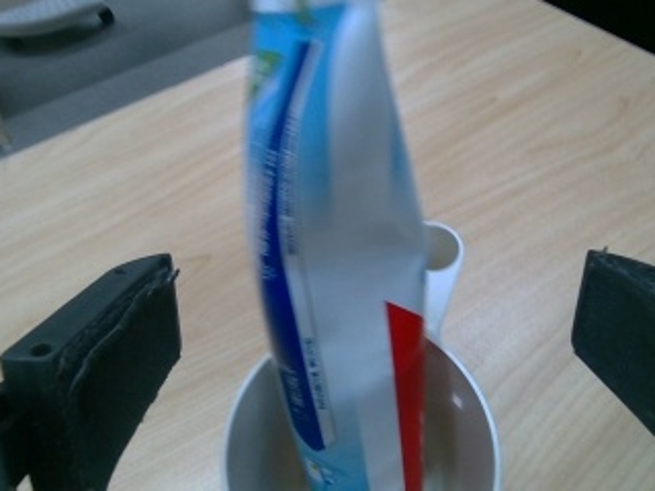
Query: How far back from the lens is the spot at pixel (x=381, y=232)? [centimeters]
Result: 10.7 cm
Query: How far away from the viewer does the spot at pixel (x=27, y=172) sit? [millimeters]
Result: 347 mm
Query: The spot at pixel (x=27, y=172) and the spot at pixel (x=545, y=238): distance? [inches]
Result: 14.9 in
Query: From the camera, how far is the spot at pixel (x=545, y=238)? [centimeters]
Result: 26.5 cm
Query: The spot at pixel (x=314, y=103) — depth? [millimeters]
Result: 92 mm
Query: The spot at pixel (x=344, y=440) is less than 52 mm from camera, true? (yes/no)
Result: No
